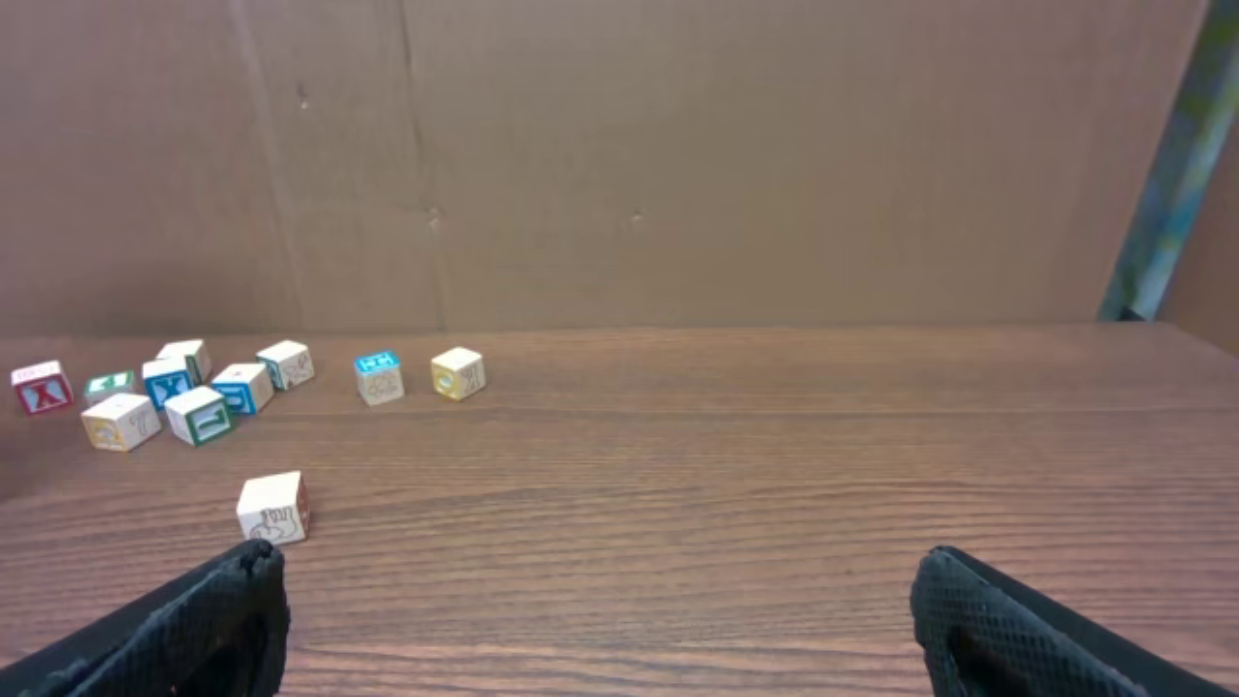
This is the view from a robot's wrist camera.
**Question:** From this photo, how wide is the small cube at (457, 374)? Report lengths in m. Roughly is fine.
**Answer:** Looks like 0.04 m.

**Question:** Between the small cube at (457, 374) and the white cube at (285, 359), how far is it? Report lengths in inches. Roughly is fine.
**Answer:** 6 in

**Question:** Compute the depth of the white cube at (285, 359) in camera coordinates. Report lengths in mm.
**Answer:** Its depth is about 523 mm.

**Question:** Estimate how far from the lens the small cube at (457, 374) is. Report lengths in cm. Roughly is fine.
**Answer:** Estimated at 50 cm.

